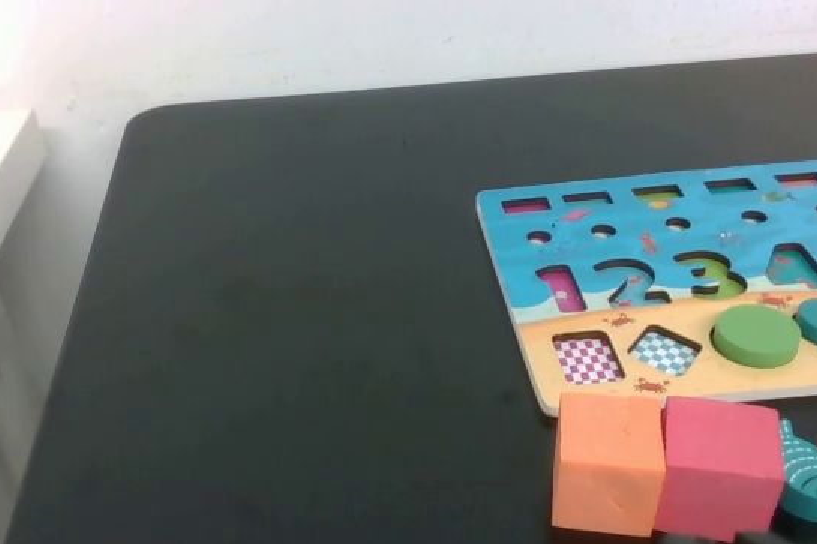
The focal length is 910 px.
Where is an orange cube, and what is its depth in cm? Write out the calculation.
Position in the image: (607, 460)
Edge pixels: (604, 532), (615, 394)
Apparent size = sqrt((615 - 604)^2 + (532 - 394)^2) = 138 px
Real size: about 5.2 cm
Depth = focal length * real size / apparent size = 910 * 5.2 / 138 = 34.3 cm
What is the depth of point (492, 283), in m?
0.473
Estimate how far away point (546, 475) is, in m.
0.369
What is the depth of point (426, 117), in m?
0.628
